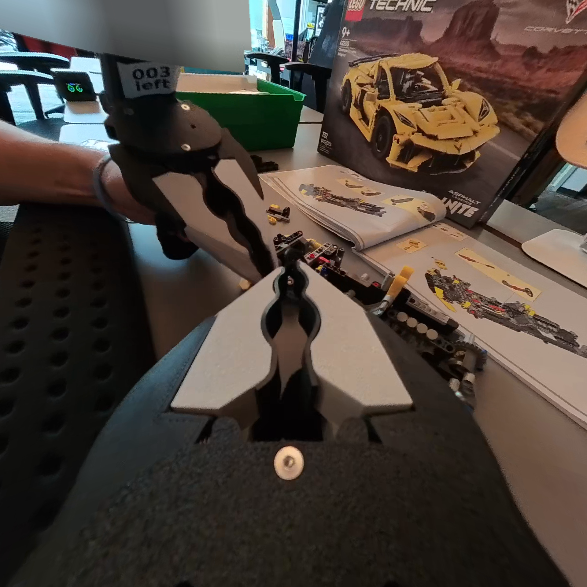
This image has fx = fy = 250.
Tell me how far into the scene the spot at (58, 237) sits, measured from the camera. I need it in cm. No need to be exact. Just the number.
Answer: 24
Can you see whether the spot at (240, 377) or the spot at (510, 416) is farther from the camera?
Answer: spot at (510, 416)
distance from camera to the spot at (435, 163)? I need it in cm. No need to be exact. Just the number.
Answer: 40
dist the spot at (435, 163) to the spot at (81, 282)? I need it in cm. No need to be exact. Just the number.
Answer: 50
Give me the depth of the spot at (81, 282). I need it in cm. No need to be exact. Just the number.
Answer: 21
